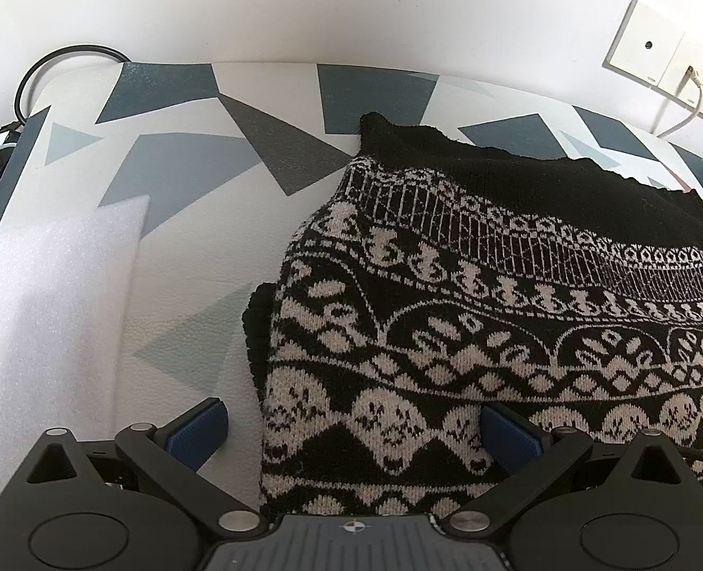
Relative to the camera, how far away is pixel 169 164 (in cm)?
23.2

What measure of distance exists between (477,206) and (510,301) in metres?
0.055

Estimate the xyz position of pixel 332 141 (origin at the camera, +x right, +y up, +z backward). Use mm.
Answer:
(-12, 97, -256)

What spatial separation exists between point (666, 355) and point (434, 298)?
0.467ft

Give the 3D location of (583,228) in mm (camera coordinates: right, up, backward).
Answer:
(138, 36, -208)

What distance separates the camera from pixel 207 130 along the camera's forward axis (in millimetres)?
254

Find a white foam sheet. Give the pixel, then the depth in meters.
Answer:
(18,300), 0.171 meters

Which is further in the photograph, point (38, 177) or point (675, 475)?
point (38, 177)

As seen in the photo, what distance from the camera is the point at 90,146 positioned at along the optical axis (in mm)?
245

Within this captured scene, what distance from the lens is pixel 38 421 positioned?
13.7 cm

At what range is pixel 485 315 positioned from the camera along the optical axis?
0.551ft

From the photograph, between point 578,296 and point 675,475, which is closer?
point 675,475

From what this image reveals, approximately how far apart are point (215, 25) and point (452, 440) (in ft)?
1.190

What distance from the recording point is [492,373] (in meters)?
0.153

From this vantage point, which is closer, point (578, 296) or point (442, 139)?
point (578, 296)

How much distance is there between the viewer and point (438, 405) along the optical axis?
5.61 inches

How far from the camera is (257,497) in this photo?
0.135m

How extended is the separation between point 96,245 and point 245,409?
0.441ft
